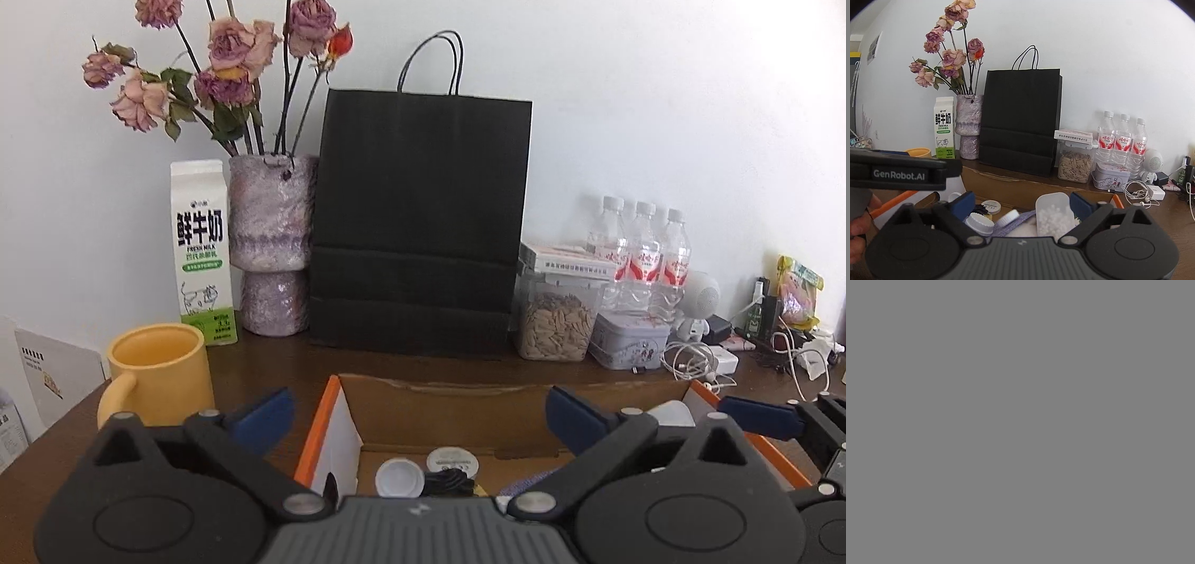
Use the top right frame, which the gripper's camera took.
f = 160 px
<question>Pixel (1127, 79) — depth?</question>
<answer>42.9 centimetres</answer>
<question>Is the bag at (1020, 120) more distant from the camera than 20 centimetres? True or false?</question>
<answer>True</answer>
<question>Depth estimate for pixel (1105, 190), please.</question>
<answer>41.8 centimetres</answer>
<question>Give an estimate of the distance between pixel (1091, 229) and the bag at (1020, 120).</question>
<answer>44.4 centimetres</answer>
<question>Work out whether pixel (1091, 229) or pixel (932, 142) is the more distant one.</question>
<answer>Pixel (932, 142)</answer>
